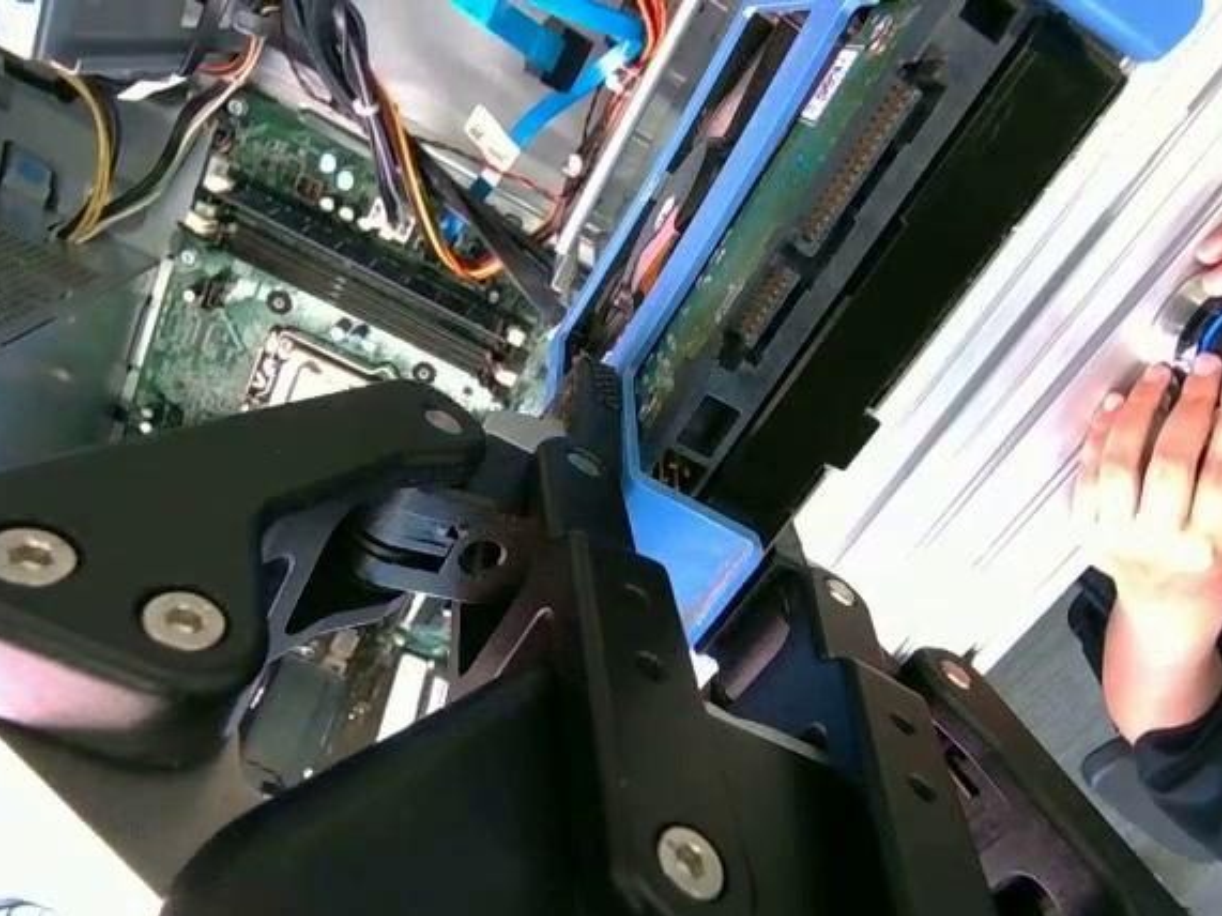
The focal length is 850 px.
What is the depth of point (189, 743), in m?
0.067
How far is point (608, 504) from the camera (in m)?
0.114
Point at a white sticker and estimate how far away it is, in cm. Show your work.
Location: (484, 129)
Edges: (473, 114), (510, 166)
Size in pixels = √((510 - 473)² + (166 - 114)²) = 64 px
Actual size ≈ 2.5 cm
Distance = focal length × actual size / size in pixels = 850 × 2.5 / 64 = 33.2 cm
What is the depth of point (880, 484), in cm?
47.4
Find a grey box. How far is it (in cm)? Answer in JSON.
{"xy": [28, 315], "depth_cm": 31.5}
